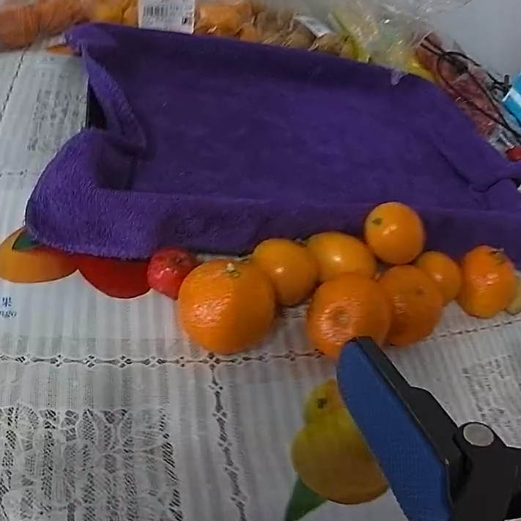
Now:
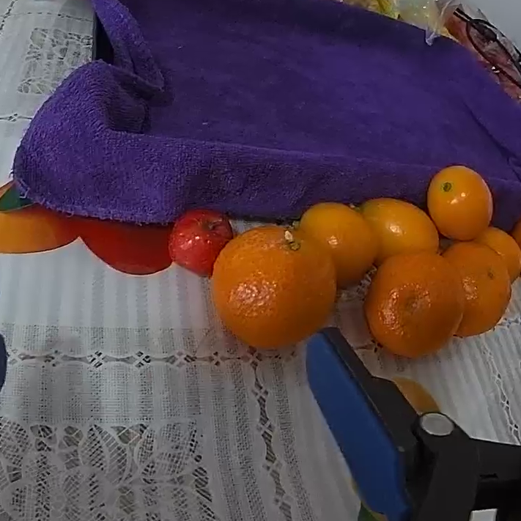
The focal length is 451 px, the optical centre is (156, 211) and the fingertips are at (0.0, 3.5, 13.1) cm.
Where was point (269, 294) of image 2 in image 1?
[216, 311]
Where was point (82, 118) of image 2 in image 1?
[77, 178]
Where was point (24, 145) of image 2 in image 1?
[33, 198]
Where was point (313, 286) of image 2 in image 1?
[251, 304]
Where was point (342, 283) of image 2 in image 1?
[287, 302]
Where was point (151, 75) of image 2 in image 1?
[136, 135]
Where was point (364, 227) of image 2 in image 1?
[305, 257]
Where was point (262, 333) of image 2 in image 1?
[213, 341]
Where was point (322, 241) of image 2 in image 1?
[267, 269]
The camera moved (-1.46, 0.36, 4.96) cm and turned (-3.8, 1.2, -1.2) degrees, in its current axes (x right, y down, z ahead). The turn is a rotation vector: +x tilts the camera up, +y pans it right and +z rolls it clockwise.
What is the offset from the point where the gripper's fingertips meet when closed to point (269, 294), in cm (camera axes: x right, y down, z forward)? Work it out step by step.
Match in image 1: (216, 311)
Lens distortion: small
Without the rotation = (216, 311) rotated by (3.8, -1.2, 1.2) degrees = (204, 281)
Parallax in x = 204 − 269 = -65 px
Pixels from centre = 204 − 156 = 48 px
Depth = (focal length × move right − pixels from centre × move ahead) / parallax = (451 × (-1.46) − 48 × 4.96) / (-65) = (-658.46 − 238.08) / (-65) = -896.54 / (-65) = 13.8 cm
Right of the camera ≈ 3.6 cm
Down from the camera ≈ 2.6 cm
From the fingertips = (right, down, depth) − fingertips = (3.6, 2.6, 13.8) − (0.0, 3.5, 13.1) = (3.6, -0.9, 0.7) cm
If I closed now, would that point be between the fingertips? maybe
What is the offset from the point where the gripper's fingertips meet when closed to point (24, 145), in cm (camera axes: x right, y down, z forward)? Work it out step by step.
Match in image 1: (33, 198)
Lens distortion: too large to triangulate
Depth ≈ 17.9 cm
Right of the camera ≈ -5.5 cm
Down from the camera ≈ -2.7 cm
From the fingertips = (right, down, depth) − fingertips = (-5.5, -2.7, 17.9) − (0.0, 3.5, 13.1) = (-5.5, -6.2, 4.8) cm
If I closed now, would that point be between the fingertips? no
